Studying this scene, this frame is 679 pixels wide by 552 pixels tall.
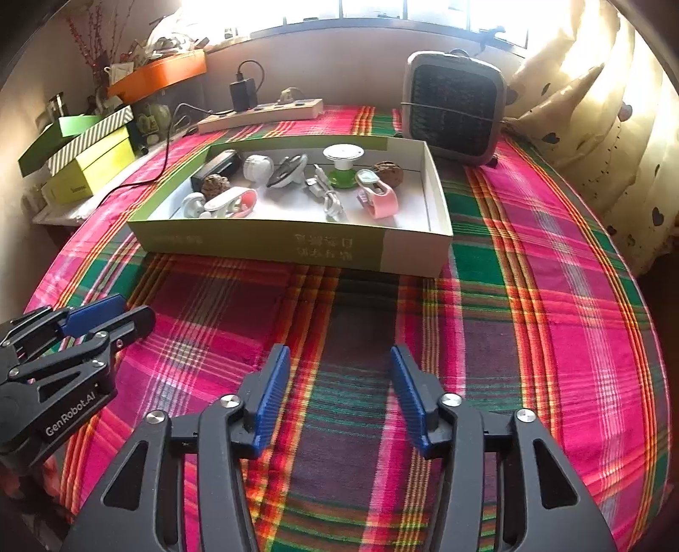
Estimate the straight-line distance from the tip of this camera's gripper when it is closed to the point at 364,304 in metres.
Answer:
0.035

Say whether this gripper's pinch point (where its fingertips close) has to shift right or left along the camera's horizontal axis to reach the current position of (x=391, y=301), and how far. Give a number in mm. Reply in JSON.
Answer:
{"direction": "right", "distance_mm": 30}

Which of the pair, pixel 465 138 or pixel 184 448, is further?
pixel 465 138

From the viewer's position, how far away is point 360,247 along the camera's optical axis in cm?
14.6

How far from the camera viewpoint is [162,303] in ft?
0.504

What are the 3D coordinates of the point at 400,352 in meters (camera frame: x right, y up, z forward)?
(0.026, -0.028, 0.104)

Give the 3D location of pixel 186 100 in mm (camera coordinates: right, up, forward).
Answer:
(-393, 480, 470)

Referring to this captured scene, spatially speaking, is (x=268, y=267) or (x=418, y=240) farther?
(x=268, y=267)

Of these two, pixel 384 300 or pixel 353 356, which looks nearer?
pixel 353 356

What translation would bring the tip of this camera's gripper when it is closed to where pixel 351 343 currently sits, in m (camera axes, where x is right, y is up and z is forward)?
(0.006, 0.006, 0.004)

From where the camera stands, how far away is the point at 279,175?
218 millimetres

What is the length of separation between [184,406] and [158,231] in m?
0.129

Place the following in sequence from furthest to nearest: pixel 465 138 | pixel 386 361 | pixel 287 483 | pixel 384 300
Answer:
pixel 465 138 > pixel 384 300 > pixel 386 361 > pixel 287 483

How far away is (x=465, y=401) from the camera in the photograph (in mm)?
73

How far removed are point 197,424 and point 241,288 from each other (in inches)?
4.05

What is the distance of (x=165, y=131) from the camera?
0.460 m

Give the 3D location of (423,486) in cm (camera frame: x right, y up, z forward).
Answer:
(3.8, -8.9, 8.5)

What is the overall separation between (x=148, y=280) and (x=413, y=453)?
212 millimetres

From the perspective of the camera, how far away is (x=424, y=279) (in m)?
0.157

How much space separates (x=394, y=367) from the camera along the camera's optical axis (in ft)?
0.345

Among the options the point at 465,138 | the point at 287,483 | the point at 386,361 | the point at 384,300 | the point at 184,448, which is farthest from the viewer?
the point at 465,138

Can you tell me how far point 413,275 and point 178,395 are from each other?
15.5cm

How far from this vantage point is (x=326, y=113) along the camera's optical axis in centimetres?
41.7

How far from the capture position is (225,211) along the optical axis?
18.2cm

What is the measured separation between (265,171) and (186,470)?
0.807ft

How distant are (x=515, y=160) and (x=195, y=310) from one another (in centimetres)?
44.2

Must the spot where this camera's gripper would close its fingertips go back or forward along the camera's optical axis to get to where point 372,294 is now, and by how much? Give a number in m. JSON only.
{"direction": "forward", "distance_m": 0.023}
